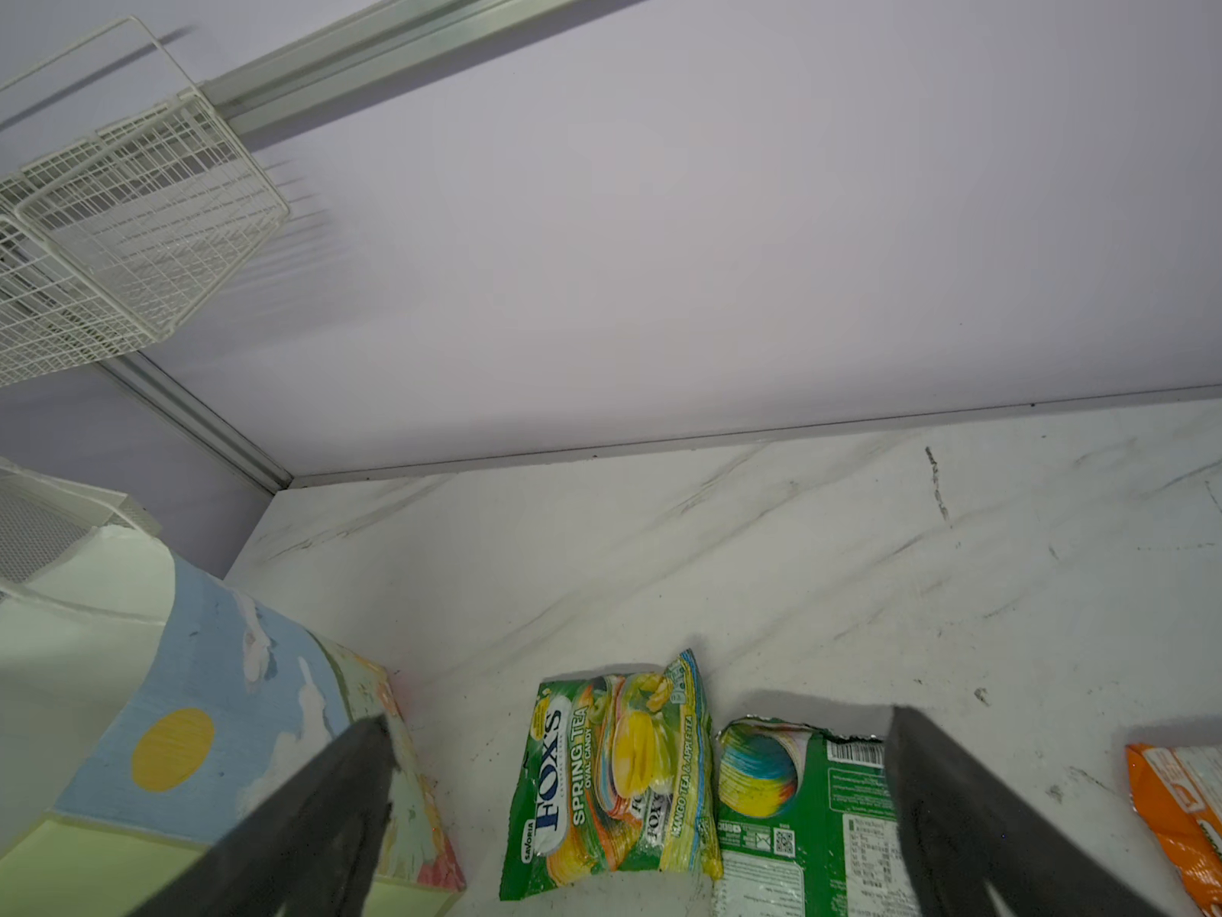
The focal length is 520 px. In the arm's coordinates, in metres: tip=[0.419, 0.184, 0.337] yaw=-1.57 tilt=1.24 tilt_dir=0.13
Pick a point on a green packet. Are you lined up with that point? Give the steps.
Green packet: pixel (612, 800)
Going straight down, the gripper lands at: (797, 883)
Gap right in the image ~ -0.109 m
Gap up in the image ~ 0.043 m
Image right, in the arm's axes = (cos(yaw), sin(yaw)) = (cos(-1.57), sin(-1.57)) = (0.001, -1.000)
Image up, in the arm's axes = (-sin(yaw), cos(yaw)) = (1.000, 0.001)
Move = gap right * image right + gap up * image up = -0.109 * (0.001, -1.000) + 0.043 * (1.000, 0.001) = (0.043, 0.109) m
Target = tip + move = (0.419, 0.184) + (0.043, 0.109) = (0.462, 0.293) m
Distance to move = sqrt(0.043**2 + 0.109**2) = 0.117 m
Lined up (within 0.02 m)? 0.117 >= 0.02, so no
